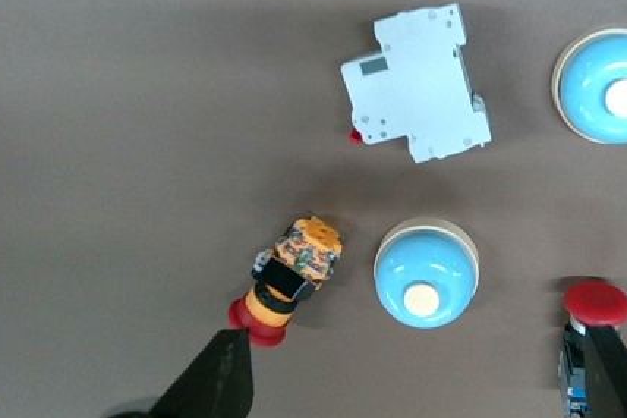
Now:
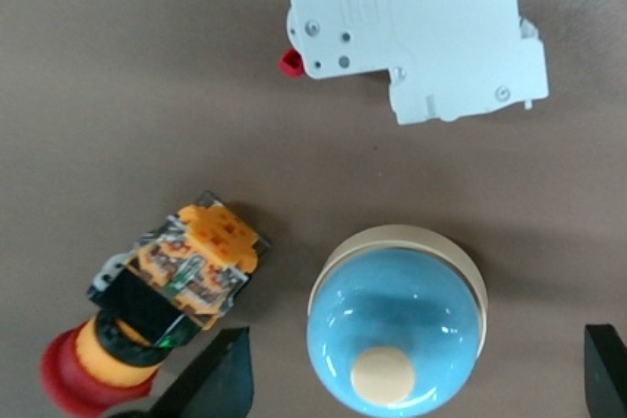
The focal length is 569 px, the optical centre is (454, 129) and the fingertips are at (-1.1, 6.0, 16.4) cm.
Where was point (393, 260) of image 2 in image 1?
[420, 237]
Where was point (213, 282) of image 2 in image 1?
[321, 260]
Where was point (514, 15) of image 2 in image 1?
[468, 102]
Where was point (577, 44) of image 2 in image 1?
[510, 103]
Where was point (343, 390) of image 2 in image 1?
[400, 313]
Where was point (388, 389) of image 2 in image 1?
[425, 310]
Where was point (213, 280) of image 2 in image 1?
[321, 259]
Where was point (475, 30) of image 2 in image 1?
[449, 111]
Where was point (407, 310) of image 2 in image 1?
[432, 264]
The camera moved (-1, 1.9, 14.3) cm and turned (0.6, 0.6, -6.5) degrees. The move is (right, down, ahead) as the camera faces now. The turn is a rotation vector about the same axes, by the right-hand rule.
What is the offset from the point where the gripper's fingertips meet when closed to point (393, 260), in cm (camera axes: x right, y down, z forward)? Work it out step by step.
In image 1: (420, 237)
Lens distortion: small, but the parallax is too slight for a reliable depth
Estimated depth ≈ 18.5 cm
Right of the camera = (x − centre x) × depth ÷ focal length = (393 − 454) × 18.5 ÷ 569 = -2.0 cm
Down from the camera = (y − centre y) × depth ÷ focal length = (260 − 129) × 18.5 ÷ 569 = 4.3 cm
From the fingertips = (right, down, depth) − fingertips = (-2.0, 4.3, 18.5) − (-1.1, 6.0, 16.4) = (-0.9, -1.7, 2.1) cm
Would the fingertips close on that exact spot? no
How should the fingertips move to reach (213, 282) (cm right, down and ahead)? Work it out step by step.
In image 1: (321, 260)
Lens distortion: small
Corrected for the turn = (321, 260) rotated by (-0.6, -0.6, 6.5) degrees = (300, 250)
Parallax in x = 300 − 213 = 87 px
Pixels from centre = 300 − 454 = -154 px
Depth = (focal length × move right − pixels from centre × move ahead) ÷ parallax = (569 × (-1) − (-154) × 14.3) ÷ 87 = (-569 − (-2202.2)) ÷ 87 = 1633.2 ÷ 87 = 18.8 cm
Right of the camera = (x − centre x) × depth ÷ focal length = (213 − 454) × 18.8 ÷ 569 = -8.0 cm
Down from the camera = (y − centre y) × depth ÷ focal length = (282 − 129) × 18.8 ÷ 569 = 5.1 cm
From the fingertips = (right, down, depth) − fingertips = (-8.0, 5.1, 18.8) − (-1.1, 6.0, 16.4) = (-6.9, -0.9, 2.4) cm
Would the fingertips close on that exact spot? no
